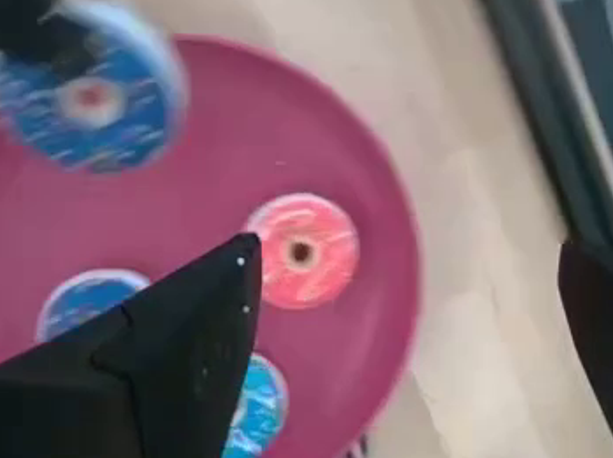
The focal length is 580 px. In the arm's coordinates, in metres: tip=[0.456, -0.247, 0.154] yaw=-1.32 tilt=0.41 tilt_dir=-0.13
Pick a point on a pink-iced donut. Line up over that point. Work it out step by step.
Pink-iced donut: pixel (302, 227)
Where the gripper would land: (337, 231)
Offset right in the image ≈ -0.014 m
Offset up in the image ≈ 0.002 m
Image right, in the arm's axes = (cos(yaw), sin(yaw)) = (cos(-1.32), sin(-1.32)) = (0.248, -0.969)
Image up, in the arm's axes = (-sin(yaw), cos(yaw)) = (0.969, 0.248)
Move = offset right · image right + offset up · image up = -0.014 · (0.248, -0.969) + 0.002 · (0.969, 0.248) = (-0.002, 0.014) m
Goal = tip + move = (0.456, -0.247) + (-0.002, 0.014) = (0.454, -0.233) m
Length of the move = √((-0.002)² + 0.014²) = 0.014 m
Lined up before moving (within 0.02 m)? 0.014 < 0.02, so yes
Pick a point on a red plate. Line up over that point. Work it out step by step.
Red plate: pixel (27, 223)
Where the gripper would land: (337, 231)
Offset right in the image ≈ -0.125 m
Offset up in the image ≈ 0.003 m
Image right, in the arm's axes = (cos(yaw), sin(yaw)) = (cos(-1.32), sin(-1.32)) = (0.248, -0.969)
Image up, in the arm's axes = (-sin(yaw), cos(yaw)) = (0.969, 0.248)
Move = offset right · image right + offset up · image up = -0.125 · (0.248, -0.969) + 0.003 · (0.969, 0.248) = (-0.028, 0.122) m
Goal = tip + move = (0.456, -0.247) + (-0.028, 0.122) = (0.428, -0.125) m
Length of the move = √((-0.028)² + 0.122²) = 0.125 m
Lined up before moving (within 0.02 m)? 0.125 ≥ 0.02, so no
